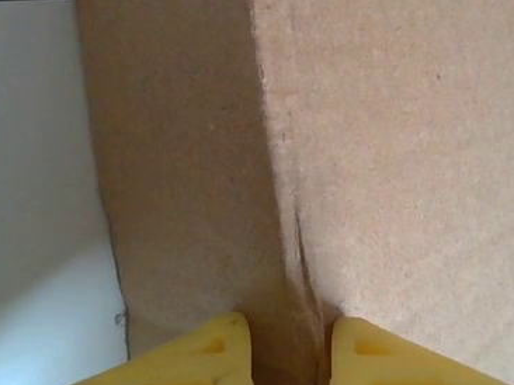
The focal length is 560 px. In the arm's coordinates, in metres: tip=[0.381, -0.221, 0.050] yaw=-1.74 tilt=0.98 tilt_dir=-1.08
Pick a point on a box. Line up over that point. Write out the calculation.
Box: at (419, 131)
Going straight down, the gripper lands at: (159, 318)
Offset right in the picture ≈ 0.035 m
Offset up in the picture ≈ 0.039 m
Picture right, in the arm's axes = (cos(yaw), sin(yaw)) = (cos(-1.74), sin(-1.74)) = (-0.168, -0.986)
Picture up, in the arm's axes = (-sin(yaw), cos(yaw)) = (0.986, -0.168)
Move = offset right * picture right + offset up * picture up = 0.035 * (-0.168, -0.986) + 0.039 * (0.986, -0.168) = (0.033, -0.041) m
Goal = tip + move = (0.381, -0.221) + (0.033, -0.041) = (0.414, -0.262) m
Length of the move = sqrt(0.033^2 + (-0.041)^2) = 0.053 m
Already lined up (within 0.02 m)? 0.053 >= 0.02, so no
